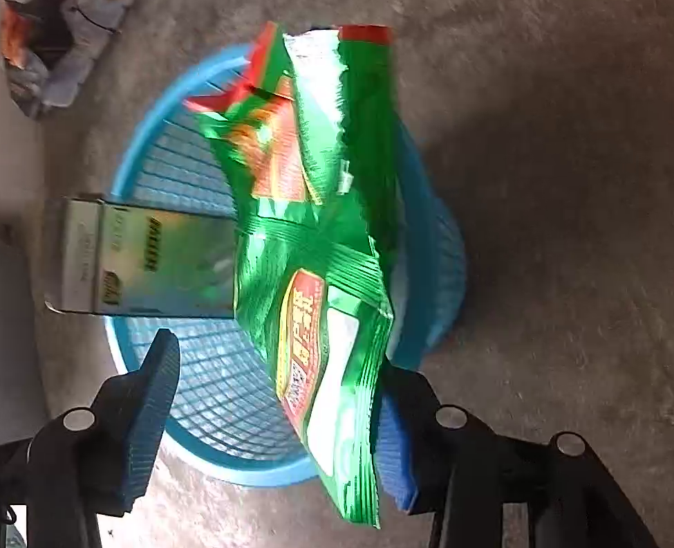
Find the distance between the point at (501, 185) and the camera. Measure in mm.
The point at (501, 185) sits about 348 mm away.

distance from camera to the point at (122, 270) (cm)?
Depth: 26.1 cm.

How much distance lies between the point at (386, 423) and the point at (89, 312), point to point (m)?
Roughly 0.236 m.

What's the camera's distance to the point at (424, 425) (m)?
It's 0.083 m away.

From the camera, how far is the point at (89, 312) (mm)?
Roughly 249 mm.

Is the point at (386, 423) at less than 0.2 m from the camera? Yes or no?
yes

